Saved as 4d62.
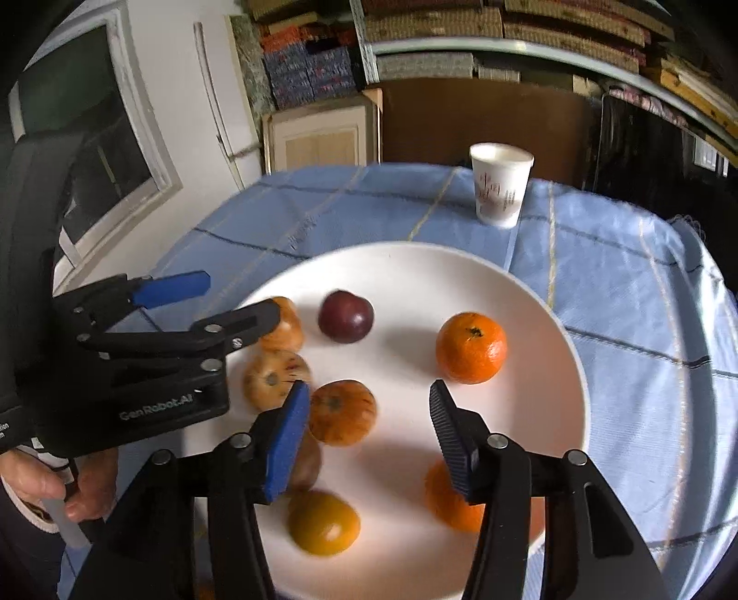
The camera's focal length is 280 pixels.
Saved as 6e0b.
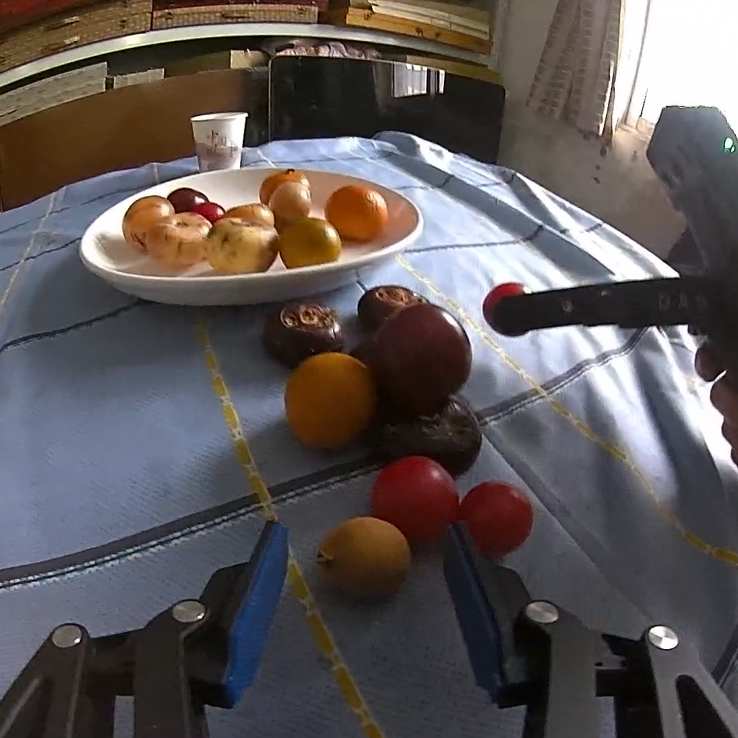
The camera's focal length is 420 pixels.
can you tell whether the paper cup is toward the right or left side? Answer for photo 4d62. Right.
